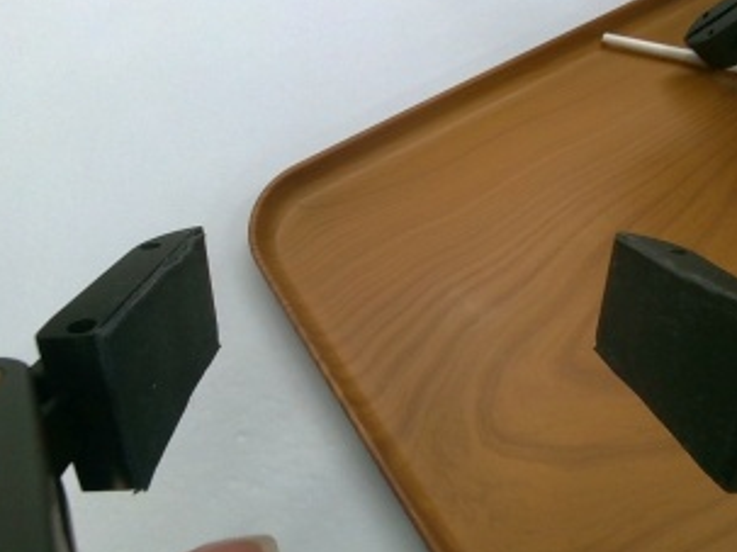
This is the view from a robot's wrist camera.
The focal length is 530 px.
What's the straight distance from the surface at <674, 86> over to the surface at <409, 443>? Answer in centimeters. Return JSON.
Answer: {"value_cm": 21.0}
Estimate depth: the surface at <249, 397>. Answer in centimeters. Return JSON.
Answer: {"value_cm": 18.6}
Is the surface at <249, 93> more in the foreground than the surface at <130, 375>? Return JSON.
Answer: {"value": false}
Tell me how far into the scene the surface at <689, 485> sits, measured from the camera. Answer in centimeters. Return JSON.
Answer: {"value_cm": 16.7}
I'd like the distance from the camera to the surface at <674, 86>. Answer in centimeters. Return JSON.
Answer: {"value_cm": 24.8}
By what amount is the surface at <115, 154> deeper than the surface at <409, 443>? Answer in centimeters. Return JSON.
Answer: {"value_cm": 6.4}
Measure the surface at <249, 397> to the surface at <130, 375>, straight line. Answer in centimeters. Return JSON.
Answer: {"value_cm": 11.5}
